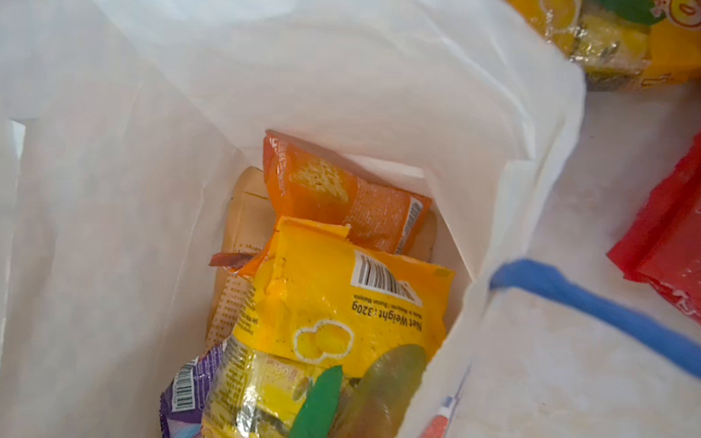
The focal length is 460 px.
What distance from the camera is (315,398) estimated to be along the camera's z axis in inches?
9.46

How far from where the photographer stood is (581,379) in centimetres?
31.8

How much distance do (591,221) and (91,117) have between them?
32.6 cm

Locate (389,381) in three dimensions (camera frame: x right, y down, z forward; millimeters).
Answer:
(20, 85, 254)

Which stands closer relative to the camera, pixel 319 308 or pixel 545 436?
pixel 319 308

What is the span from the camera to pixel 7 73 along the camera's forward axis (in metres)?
0.17

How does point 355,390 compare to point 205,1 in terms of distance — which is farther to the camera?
point 355,390

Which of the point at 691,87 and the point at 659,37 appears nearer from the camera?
the point at 659,37

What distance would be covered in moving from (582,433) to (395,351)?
14.5 centimetres

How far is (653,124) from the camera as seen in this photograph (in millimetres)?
353

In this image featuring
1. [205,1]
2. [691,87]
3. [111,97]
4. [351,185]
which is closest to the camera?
[205,1]

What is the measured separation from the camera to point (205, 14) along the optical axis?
0.593ft

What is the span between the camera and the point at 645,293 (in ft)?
1.07

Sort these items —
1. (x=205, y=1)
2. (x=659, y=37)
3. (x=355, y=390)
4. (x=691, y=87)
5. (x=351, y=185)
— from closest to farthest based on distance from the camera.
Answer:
(x=205, y=1)
(x=355, y=390)
(x=351, y=185)
(x=659, y=37)
(x=691, y=87)

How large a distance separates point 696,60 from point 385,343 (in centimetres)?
26.3

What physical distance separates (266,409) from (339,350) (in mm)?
49

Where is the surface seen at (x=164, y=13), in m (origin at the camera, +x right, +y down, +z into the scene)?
(-0.079, -0.081, 0.188)

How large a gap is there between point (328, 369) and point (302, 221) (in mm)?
78

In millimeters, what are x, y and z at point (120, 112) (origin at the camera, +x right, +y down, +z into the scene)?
(-124, -53, 233)

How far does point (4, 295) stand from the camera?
180mm

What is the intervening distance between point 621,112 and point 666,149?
0.122 ft

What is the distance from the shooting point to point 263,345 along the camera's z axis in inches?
9.37

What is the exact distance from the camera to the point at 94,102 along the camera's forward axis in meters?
0.21
